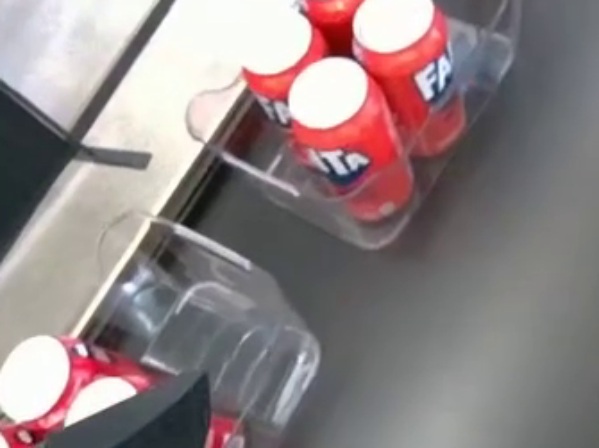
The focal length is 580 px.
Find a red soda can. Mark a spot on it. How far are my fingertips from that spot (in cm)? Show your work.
Where the fingertips would meet: pixel (409, 404), depth ≈ 11.0 cm
Red soda can: pixel (344, 131), depth ≈ 37.4 cm
Forward = object depth - fingertip depth = 37.4 - 11.0 = 26.4 cm
Right of the fingertips ≈ -1.8 cm
Down from the fingertips ≈ -13.0 cm
Total distance = √(forward² + right² + down²) = √(26.4² + (-1.8)² + (-13.0)²) = 29.5 cm
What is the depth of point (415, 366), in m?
0.437
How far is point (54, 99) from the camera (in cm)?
196.8
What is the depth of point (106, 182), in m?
1.760
